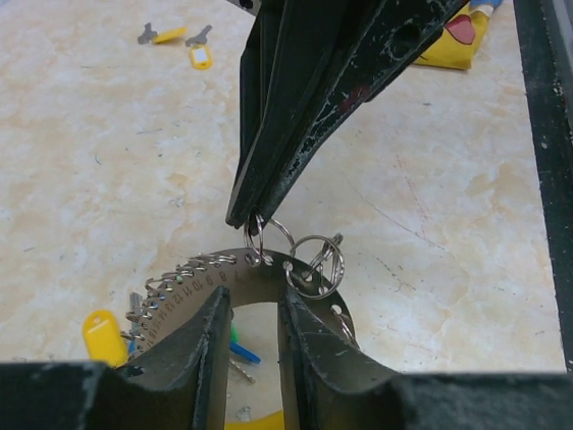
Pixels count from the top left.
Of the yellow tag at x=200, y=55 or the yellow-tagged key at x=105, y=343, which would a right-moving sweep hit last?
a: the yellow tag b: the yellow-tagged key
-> a
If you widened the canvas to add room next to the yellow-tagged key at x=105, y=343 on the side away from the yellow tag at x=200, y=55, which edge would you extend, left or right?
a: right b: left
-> b
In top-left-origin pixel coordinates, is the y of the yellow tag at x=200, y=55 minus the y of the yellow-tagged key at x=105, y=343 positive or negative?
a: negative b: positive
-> a
